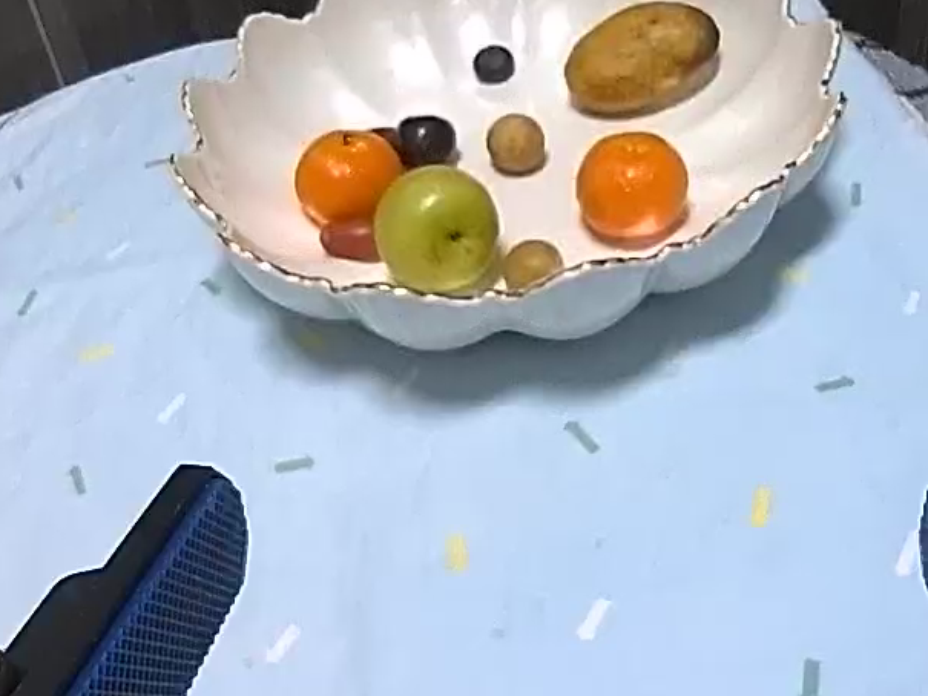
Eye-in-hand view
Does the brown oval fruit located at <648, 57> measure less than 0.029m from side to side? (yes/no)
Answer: no
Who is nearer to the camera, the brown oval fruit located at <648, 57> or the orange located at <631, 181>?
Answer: the orange
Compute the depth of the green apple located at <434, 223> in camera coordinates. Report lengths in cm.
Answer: roughly 34.9cm
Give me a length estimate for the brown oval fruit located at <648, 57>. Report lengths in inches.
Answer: roughly 3.0in
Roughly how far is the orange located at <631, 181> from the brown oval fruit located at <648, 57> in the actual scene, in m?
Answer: roughly 0.094m
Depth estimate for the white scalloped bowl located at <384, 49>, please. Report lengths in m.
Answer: roughly 0.489m
